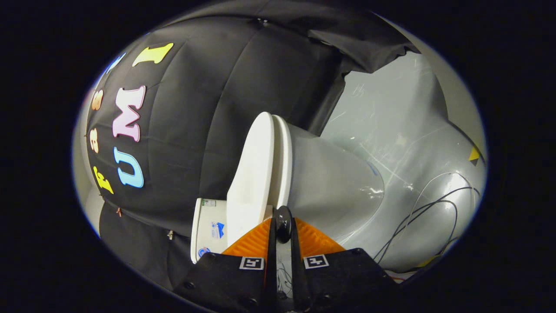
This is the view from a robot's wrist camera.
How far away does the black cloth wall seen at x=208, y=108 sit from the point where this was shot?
583mm

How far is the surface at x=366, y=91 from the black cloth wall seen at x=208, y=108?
803mm

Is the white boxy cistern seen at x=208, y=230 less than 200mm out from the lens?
no

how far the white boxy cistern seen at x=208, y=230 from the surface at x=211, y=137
509mm

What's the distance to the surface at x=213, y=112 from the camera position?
599mm

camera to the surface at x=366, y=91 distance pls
554mm

